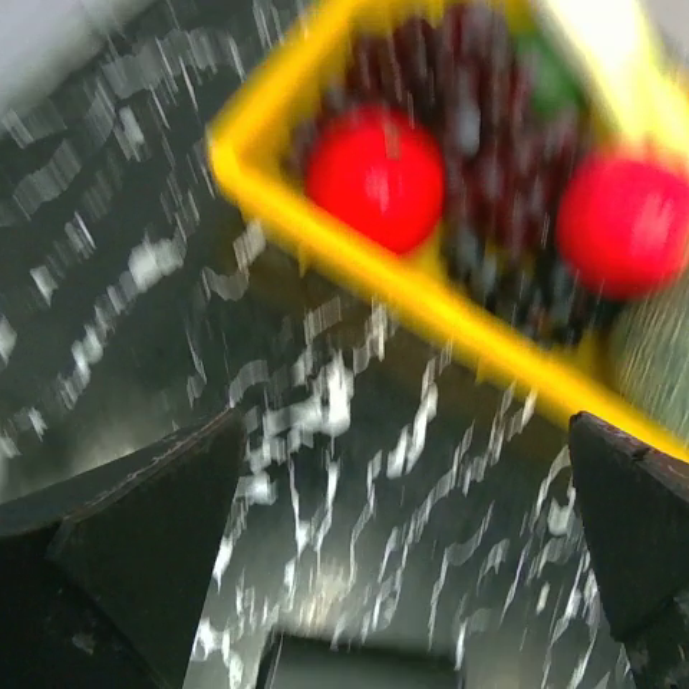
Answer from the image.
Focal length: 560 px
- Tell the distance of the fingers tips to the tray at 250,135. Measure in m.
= 0.200
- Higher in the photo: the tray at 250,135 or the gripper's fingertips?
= the tray at 250,135
